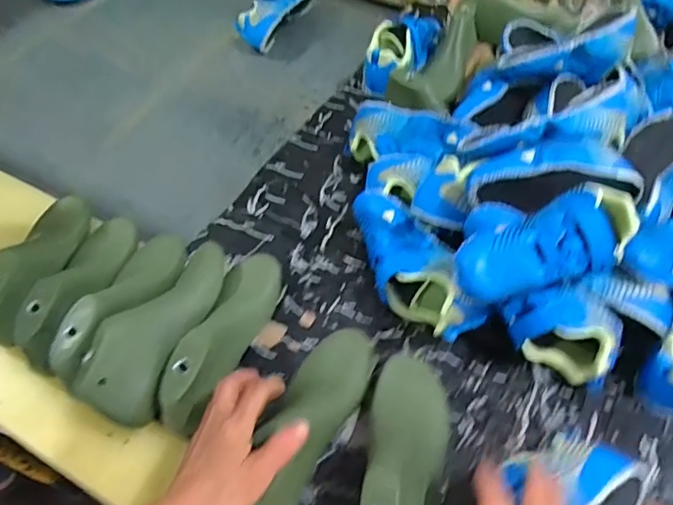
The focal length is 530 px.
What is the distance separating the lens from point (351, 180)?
2.489 feet

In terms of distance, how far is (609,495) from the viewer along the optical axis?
1.403 ft

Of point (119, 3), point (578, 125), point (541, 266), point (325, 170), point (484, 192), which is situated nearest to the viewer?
point (541, 266)

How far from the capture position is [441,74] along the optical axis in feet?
2.73

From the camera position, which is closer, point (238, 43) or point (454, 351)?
point (454, 351)

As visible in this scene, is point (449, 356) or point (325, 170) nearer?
point (449, 356)

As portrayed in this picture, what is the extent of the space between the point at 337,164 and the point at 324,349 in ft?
1.05

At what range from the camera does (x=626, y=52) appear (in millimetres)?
726

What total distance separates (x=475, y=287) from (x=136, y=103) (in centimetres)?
68.0

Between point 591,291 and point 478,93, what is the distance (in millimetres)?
302

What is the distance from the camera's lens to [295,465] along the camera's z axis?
1.618ft

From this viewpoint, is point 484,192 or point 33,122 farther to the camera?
point 33,122

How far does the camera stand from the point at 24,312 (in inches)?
21.58

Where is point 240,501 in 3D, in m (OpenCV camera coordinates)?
(-0.069, 0.179, 0.383)

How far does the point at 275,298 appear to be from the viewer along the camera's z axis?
0.62 meters

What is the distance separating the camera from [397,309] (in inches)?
23.68

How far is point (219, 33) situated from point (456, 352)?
0.78 meters

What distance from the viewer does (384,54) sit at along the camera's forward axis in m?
0.83

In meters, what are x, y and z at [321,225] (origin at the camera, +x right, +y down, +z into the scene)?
(-0.020, -0.036, 0.709)

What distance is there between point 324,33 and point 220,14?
0.698 ft

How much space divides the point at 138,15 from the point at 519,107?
2.553ft

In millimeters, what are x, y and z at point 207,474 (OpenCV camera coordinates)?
(-93, 161, 386)

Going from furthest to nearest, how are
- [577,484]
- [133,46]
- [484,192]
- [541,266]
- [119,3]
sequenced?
[119,3] > [133,46] > [484,192] > [541,266] > [577,484]
